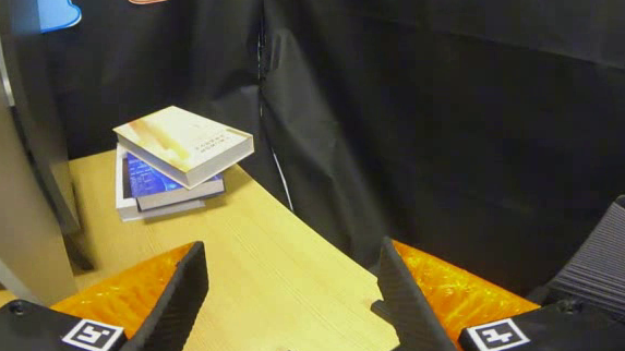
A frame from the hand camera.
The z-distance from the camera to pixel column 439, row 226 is 0.766m.
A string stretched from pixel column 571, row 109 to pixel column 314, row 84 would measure 0.633m.
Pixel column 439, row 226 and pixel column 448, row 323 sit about 0.724m from each other.
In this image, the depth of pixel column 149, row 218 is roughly 0.591m.
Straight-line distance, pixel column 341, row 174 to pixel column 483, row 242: 0.410m.
